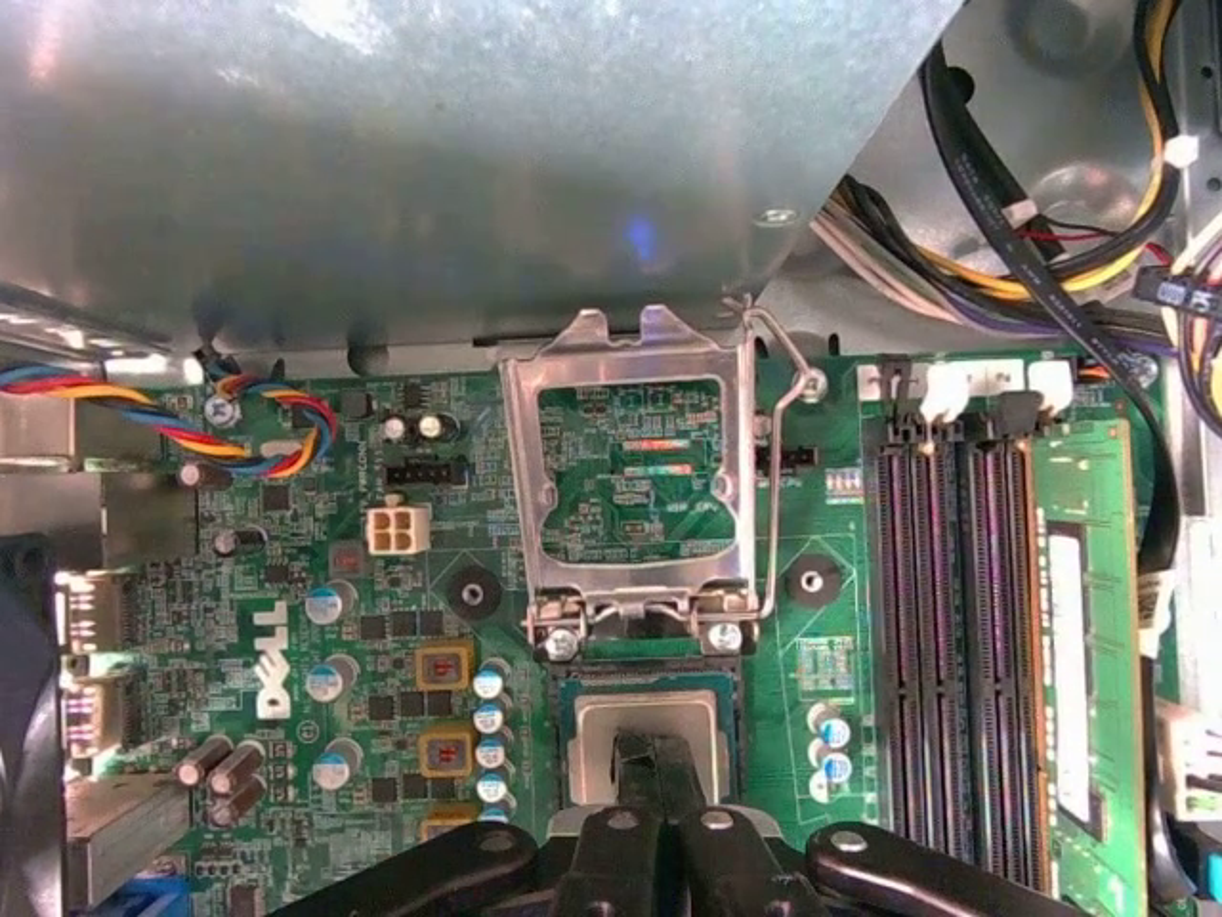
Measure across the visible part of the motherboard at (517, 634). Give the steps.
Actual span ≈ 20.9 cm
Opposite edges: (90, 635), (1134, 633)
Span in pixels = √((1134 - 90)² + (635 - 633)²) = 1044 px
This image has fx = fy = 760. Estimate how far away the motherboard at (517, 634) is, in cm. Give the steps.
Distance = focal length × actual span / span in pixels = 760 × 20.9 / 1044 = 15.2 cm
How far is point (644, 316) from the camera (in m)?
0.14
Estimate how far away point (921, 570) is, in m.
0.16
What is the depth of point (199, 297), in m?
0.13
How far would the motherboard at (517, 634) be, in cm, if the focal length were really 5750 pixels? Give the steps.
Distance = focal length × actual span / span in pixels = 5750 × 20.9 / 1044 = 115.1 cm
